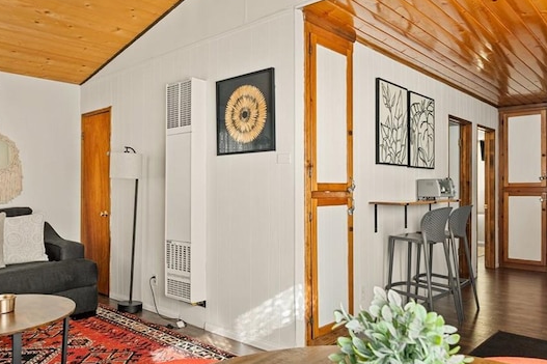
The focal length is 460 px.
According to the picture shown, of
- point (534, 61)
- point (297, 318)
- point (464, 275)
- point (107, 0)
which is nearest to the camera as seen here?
point (297, 318)

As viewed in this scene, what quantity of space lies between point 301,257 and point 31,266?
2.43m

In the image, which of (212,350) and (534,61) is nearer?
(212,350)

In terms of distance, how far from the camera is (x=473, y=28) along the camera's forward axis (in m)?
3.59

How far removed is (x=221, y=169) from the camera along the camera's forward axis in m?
3.67

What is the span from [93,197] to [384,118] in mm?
3293

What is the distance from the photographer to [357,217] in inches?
151

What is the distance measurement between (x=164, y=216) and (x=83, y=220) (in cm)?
164

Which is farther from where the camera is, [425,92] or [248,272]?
[425,92]

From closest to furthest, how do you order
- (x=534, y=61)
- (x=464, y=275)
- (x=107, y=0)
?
1. (x=107, y=0)
2. (x=534, y=61)
3. (x=464, y=275)

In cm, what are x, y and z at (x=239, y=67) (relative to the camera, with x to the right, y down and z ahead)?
(-27, -88, 355)

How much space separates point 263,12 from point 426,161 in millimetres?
2535

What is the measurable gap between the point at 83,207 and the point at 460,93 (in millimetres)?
4796

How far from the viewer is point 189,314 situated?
392cm

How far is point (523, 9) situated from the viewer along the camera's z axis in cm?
323

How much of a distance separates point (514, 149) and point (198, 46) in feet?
17.3

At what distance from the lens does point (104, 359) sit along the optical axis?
3.04 m

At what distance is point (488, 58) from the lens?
442cm

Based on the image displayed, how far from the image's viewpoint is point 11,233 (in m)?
4.21

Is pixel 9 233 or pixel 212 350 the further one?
pixel 9 233

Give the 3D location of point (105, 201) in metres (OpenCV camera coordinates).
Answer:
(-1.85, 0.22, 5.00)

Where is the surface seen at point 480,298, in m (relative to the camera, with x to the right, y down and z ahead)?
(2.19, 1.24, 4.98)

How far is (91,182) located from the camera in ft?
17.1
